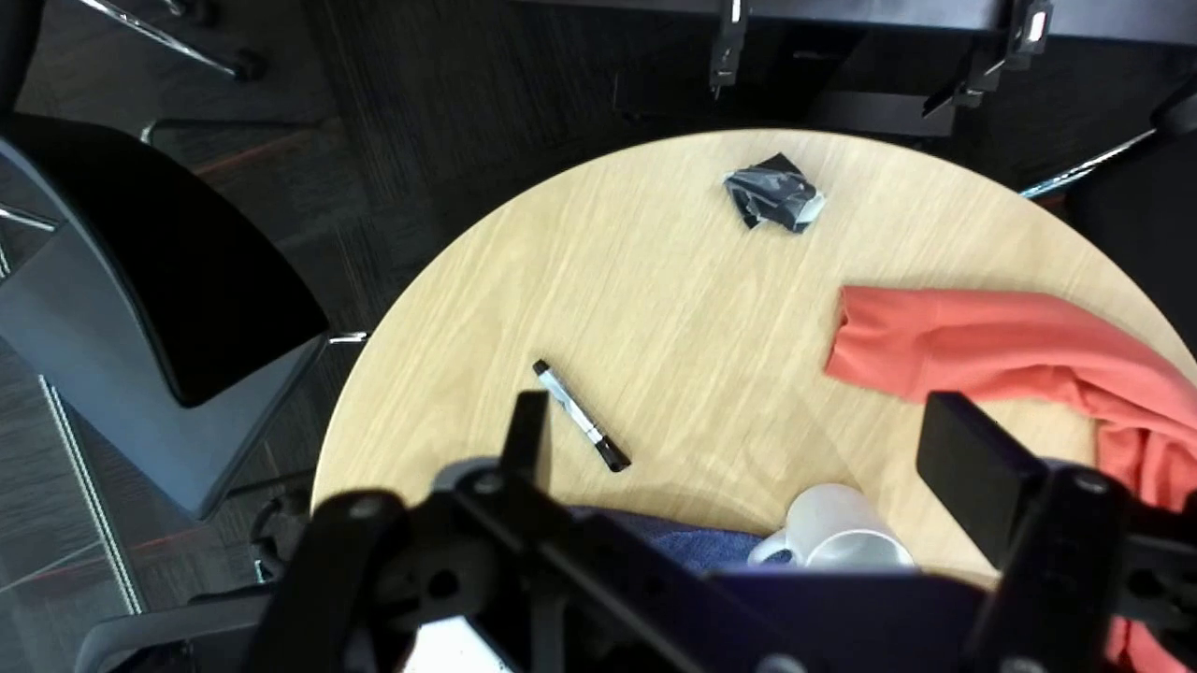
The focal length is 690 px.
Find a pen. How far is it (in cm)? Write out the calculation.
Pixel: (579, 409)
Edge pixels: (533, 363), (624, 469)
Apparent span = sqrt((624 - 533)^2 + (469 - 363)^2) = 140 px
True span ≈ 13.6 cm
Distance = focal length * true span / apparent span = 690 * 13.6 / 140 = 67.0 cm
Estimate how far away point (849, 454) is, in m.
0.657
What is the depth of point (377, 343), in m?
0.681
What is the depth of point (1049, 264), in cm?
61.4
